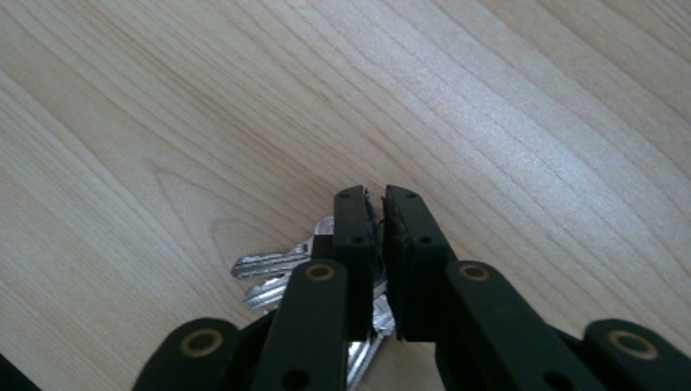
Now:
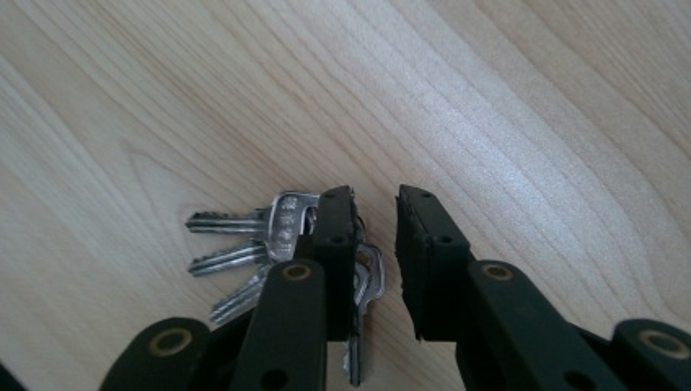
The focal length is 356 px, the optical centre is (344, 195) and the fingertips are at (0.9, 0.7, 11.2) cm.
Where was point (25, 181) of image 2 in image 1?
[54, 211]
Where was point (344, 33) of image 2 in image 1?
[368, 24]
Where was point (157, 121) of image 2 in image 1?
[181, 137]
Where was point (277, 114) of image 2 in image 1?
[305, 118]
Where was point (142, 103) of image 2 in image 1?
[164, 120]
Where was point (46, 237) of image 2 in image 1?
[80, 266]
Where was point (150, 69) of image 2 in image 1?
[169, 83]
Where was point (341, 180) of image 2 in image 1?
[378, 179]
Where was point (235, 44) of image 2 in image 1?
[254, 48]
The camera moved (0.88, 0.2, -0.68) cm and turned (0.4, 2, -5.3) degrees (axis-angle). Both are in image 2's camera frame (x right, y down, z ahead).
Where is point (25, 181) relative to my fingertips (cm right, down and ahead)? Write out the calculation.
In image 1: (54, 211)
Lens distortion: small
With the camera's turn undone = (54, 211) rotated by (-0.4, -2, 5.3) degrees = (32, 186)
Shift in x = 32 - 25 = 7 px, too small to triangulate
Depth: about 13.6 cm
Right of the camera: about -12.4 cm
Down from the camera: about -0.5 cm
Offset = (right, down, depth) - fingertips = (-12.4, -0.5, 13.6) - (0.9, 0.7, 11.2) = (-13.3, -1.2, 2.4) cm
If I closed now, would that point be between the fingertips? no
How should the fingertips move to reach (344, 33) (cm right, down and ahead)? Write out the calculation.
In image 1: (368, 24)
Lens distortion: small
With the camera's turn undone = (368, 24) rotated by (-0.4, -2, 5.3) degrees = (371, 30)
Shift in x = 371 - 344 = 27 px
Pixels from centre = 371 - 344 = 27 px
Depth = (focal length * move right - pixels from centre * move ahead) / shift = (356 * 0.88 - 27 * (-0.68)) / 27 = (313.28 - (-18.36)) / 27 = 331.64 / 27 = 12.3 cm
Right of the camera = (x - centre x) * depth / focal length = (344 - 344) * 12.3 / 356 = 0.0 cm
Down from the camera = (y - centre y) * depth / focal length = (33 - 195) * 12.3 / 356 = -5.6 cm
Offset = (right, down, depth) - fingertips = (0.0, -5.6, 12.3) - (0.9, 0.7, 11.2) = (-0.9, -6.3, 1.1) cm
If I closed now, would that point be between the fingertips? no
